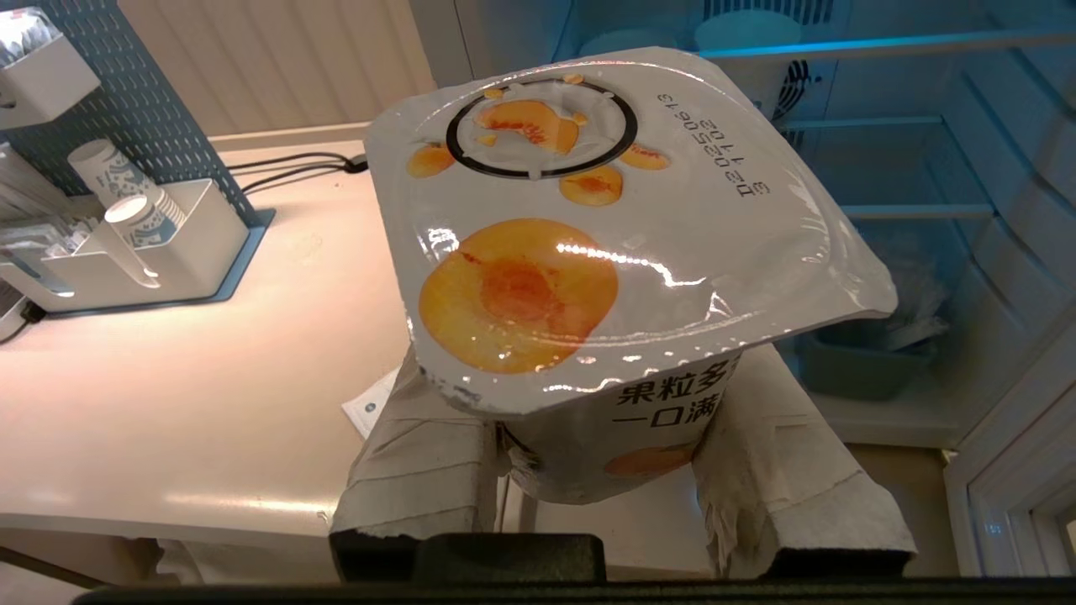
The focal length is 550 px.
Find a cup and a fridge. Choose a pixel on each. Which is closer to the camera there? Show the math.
Cup: pixel (106, 169), depth ≈ 69.1 cm
Fridge: pixel (920, 110), depth ≈ 44.5 cm
Comparison: 44.5 < 69.1
Closer to the camera: fridge
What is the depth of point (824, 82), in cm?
44.9
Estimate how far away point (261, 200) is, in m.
0.911
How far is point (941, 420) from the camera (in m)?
0.433
